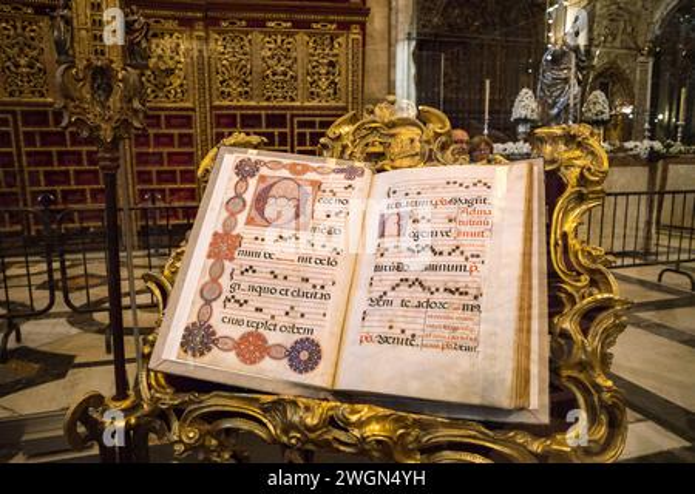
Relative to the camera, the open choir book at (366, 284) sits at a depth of 1.847 meters.
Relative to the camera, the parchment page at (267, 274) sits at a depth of 1.900 meters.
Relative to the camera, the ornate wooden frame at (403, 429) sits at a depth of 1.697 meters.
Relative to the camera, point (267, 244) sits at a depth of 1.941 meters.
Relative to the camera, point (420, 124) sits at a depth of 2.045 meters.
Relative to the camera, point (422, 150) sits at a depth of 2.027 meters.
